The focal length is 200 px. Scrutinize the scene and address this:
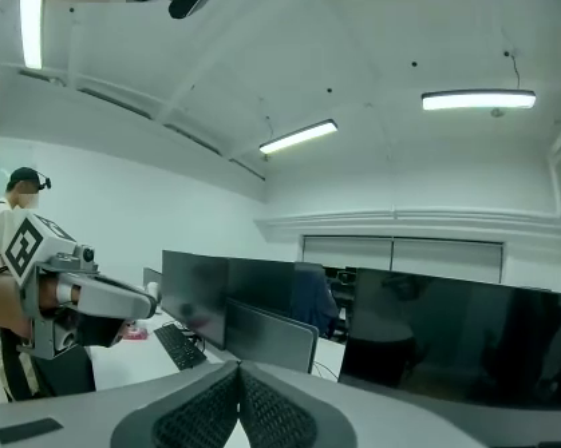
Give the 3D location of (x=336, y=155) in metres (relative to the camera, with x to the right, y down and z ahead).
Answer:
(1.074, -1.298, 3.889)

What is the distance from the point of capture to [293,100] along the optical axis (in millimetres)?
2858

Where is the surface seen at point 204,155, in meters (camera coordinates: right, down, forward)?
(-1.405, -1.349, 3.678)

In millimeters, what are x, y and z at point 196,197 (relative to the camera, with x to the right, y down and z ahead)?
(-1449, -506, 3361)

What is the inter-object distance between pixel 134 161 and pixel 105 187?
643 mm

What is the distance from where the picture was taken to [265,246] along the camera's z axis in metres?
4.565

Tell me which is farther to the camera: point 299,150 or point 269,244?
point 269,244

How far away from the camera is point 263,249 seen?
4485 mm

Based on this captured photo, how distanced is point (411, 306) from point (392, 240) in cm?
362.5

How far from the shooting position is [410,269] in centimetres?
317.9

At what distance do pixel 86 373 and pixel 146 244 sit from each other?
8.236ft

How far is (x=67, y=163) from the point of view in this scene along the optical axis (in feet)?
5.972

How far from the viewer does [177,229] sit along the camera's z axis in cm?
296.7

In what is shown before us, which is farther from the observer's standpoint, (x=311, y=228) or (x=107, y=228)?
(x=311, y=228)

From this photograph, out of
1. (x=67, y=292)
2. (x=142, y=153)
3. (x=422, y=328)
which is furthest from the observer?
(x=142, y=153)

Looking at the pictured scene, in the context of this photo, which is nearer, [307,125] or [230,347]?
[230,347]

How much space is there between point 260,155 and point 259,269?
3762mm

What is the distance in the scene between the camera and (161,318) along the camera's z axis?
42.34 inches

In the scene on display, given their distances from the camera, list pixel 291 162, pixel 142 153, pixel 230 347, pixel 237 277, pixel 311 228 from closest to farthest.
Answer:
pixel 230 347 < pixel 237 277 < pixel 142 153 < pixel 311 228 < pixel 291 162

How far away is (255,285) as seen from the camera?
0.986 meters

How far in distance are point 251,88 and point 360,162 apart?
84.33 inches

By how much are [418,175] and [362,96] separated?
1.419m

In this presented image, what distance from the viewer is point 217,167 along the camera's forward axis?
387.2 centimetres
